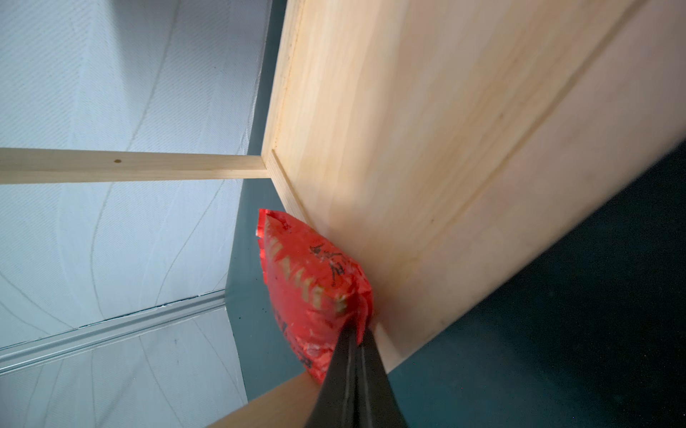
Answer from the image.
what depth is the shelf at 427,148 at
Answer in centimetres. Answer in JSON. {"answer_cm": 8.8}
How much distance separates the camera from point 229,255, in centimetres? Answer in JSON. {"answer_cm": 49.6}
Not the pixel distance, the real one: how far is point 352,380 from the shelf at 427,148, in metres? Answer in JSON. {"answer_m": 0.076}
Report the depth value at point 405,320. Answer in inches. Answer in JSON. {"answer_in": 4.0}
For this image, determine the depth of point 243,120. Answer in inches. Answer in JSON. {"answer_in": 12.3}
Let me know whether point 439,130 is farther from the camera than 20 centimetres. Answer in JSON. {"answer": false}
